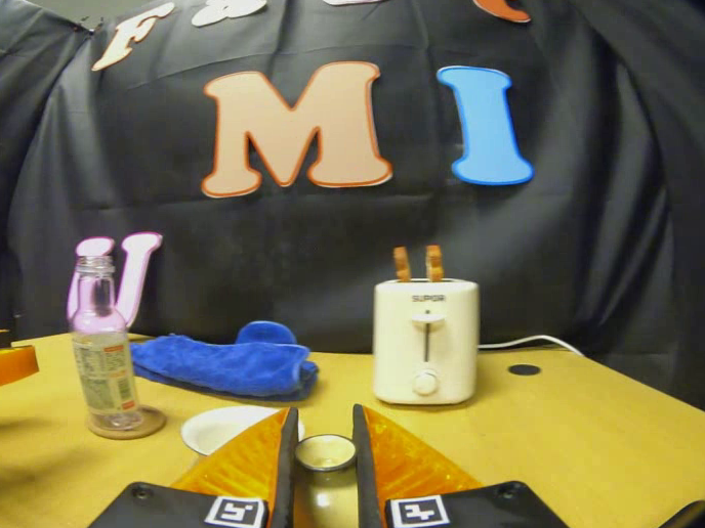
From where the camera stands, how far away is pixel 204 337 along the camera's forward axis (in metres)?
0.670

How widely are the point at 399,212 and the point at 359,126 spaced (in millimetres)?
211

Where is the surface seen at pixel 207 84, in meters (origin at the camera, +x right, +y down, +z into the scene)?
(-0.337, -0.491, 0.618)

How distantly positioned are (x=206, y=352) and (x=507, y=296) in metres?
0.552

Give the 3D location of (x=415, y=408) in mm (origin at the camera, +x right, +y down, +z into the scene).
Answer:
(80, 202, 363)

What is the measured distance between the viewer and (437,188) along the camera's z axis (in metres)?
0.596

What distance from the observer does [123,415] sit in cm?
23.8

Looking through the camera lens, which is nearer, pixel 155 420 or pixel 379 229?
pixel 155 420

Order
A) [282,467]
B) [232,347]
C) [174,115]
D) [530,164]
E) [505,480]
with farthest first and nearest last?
[174,115], [530,164], [232,347], [505,480], [282,467]

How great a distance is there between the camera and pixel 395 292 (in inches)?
15.00

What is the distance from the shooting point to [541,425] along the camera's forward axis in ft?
0.887

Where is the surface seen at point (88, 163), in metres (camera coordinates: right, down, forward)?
(-0.747, -0.336, 0.673)

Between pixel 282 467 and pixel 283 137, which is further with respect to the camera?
pixel 283 137

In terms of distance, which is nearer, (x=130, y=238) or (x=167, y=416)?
(x=167, y=416)

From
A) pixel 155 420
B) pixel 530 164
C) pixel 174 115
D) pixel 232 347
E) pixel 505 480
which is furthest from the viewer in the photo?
pixel 174 115

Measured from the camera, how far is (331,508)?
8.5 cm

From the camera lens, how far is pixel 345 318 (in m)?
0.637

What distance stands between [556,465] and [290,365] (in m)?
0.333

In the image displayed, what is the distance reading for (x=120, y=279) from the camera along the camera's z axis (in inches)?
26.14

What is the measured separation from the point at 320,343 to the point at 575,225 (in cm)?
58.0

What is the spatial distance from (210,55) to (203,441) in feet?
2.947

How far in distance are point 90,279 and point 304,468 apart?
0.290 metres

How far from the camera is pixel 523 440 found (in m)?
0.247
